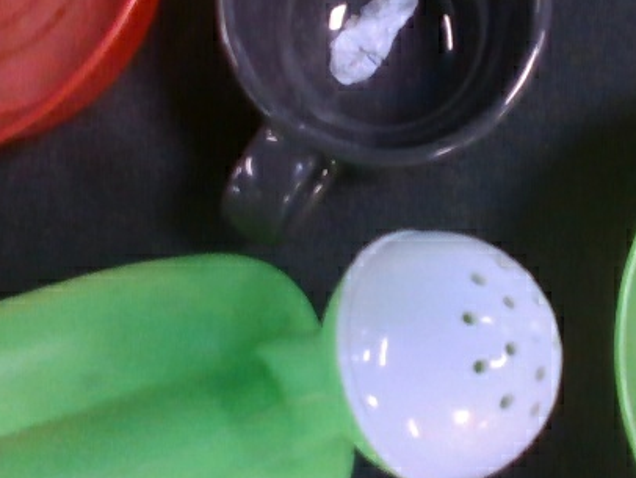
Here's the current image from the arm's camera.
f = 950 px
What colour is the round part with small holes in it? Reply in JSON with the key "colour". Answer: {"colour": "white"}
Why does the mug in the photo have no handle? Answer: It does have a handle.
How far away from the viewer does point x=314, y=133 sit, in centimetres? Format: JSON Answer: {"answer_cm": 18.4}
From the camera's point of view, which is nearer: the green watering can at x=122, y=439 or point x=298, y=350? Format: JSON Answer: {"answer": "green watering can at x=122, y=439"}
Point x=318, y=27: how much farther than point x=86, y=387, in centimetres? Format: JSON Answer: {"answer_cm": 7.1}
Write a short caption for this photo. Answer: Watering can and mug on a dark surface
